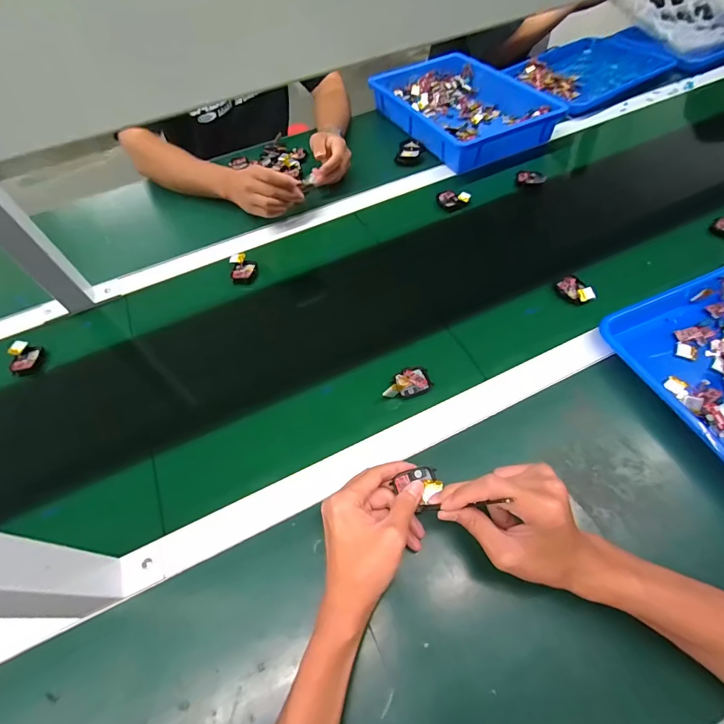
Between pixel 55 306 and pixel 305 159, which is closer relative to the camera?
pixel 55 306

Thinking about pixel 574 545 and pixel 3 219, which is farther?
pixel 3 219

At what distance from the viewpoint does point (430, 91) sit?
0.861m

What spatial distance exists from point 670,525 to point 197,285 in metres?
0.692

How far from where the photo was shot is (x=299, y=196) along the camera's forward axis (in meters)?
0.640

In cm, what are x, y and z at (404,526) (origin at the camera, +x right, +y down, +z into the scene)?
(3.8, 14.5, 33.7)

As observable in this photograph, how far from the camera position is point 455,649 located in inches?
13.40

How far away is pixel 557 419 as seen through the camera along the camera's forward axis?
0.432 m

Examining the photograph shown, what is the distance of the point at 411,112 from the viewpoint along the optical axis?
0.764 meters

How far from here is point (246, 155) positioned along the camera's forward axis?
2.627 ft

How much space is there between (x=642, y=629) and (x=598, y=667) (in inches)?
1.98

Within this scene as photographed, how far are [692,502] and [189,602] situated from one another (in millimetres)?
519

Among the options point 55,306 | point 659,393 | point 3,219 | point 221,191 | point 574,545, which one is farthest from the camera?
point 221,191

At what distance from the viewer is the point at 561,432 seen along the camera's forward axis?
0.428 m

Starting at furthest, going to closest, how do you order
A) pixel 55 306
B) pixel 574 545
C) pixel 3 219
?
pixel 55 306
pixel 3 219
pixel 574 545

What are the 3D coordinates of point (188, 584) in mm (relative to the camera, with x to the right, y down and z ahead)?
(-176, 225, 388)

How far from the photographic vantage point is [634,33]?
0.969 m

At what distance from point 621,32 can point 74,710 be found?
1.621 metres

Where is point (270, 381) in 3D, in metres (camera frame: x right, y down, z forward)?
(-0.220, 0.048, 0.923)

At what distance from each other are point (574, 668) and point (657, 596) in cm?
9.0

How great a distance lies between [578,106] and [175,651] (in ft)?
3.724

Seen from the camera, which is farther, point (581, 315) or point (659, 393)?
point (581, 315)

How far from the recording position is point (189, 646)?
0.369m
